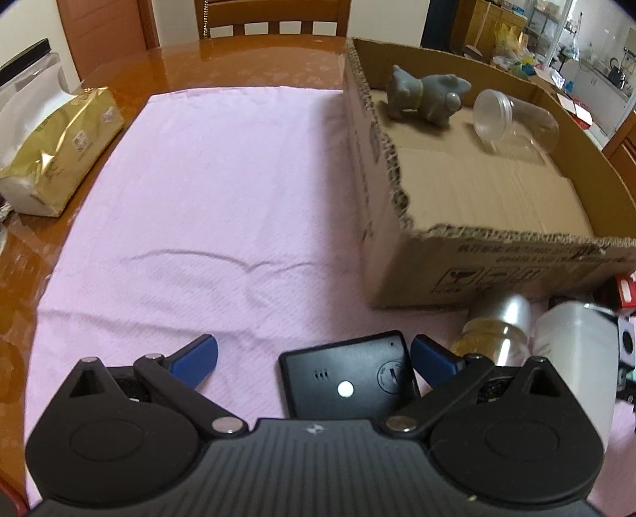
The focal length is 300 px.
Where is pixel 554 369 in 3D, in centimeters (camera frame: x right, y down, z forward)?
(8.1, 3.4, 7.2)

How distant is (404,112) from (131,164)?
25.5cm

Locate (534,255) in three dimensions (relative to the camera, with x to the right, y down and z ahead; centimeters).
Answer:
(10.3, -0.6, 11.2)

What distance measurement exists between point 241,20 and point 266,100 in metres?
0.499

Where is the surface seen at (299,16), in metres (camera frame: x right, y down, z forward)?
(-0.036, -0.597, 0.517)

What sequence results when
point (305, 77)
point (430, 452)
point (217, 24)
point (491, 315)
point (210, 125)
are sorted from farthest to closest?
1. point (217, 24)
2. point (305, 77)
3. point (210, 125)
4. point (491, 315)
5. point (430, 452)

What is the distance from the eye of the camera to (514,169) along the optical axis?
0.219 meters

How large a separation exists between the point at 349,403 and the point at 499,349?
0.249 ft

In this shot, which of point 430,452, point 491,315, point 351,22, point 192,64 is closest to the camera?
point 430,452

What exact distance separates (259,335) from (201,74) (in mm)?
347

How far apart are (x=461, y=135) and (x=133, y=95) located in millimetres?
393

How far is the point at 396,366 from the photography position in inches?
5.53

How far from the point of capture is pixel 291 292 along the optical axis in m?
0.165

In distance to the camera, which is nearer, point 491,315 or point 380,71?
point 491,315

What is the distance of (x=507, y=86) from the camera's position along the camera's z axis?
0.794 feet

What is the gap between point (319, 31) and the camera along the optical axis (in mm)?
1438

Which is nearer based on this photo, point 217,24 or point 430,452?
point 430,452

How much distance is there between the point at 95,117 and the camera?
0.646ft

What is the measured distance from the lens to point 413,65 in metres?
0.240

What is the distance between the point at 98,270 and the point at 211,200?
9.5 cm

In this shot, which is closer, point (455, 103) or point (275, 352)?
point (275, 352)

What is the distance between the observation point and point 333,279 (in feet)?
0.559

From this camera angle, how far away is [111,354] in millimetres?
138
